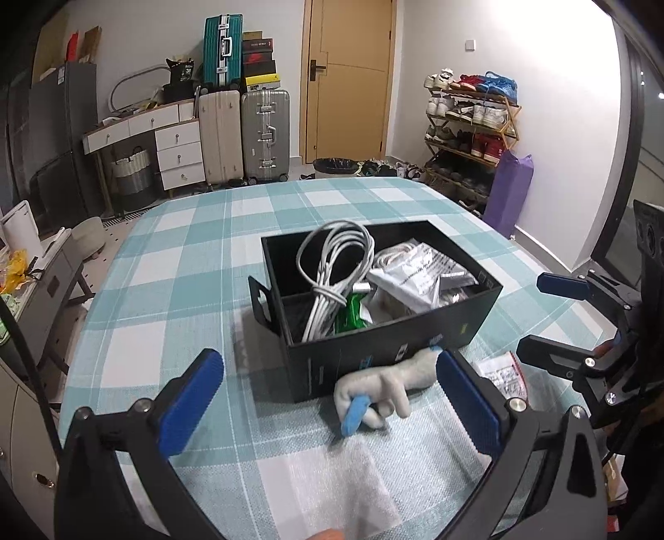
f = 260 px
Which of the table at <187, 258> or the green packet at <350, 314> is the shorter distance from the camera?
green packet

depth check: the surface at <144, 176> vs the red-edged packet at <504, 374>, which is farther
surface at <144, 176>

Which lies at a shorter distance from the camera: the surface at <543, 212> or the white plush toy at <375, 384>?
white plush toy at <375, 384>

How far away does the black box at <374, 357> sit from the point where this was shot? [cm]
16.3

